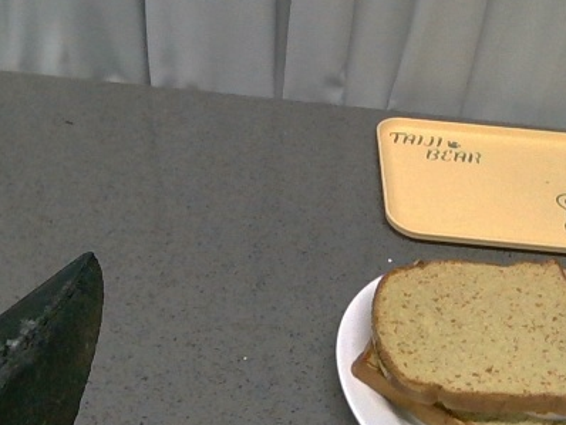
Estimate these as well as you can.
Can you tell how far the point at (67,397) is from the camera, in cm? About 8.9 cm.
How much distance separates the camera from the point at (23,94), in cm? About 73.9 cm.
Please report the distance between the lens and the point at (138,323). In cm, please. About 44.1 cm.
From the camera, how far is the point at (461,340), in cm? About 36.0 cm.
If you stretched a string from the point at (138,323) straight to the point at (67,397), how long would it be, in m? About 0.365 m.
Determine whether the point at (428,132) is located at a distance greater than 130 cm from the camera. No.
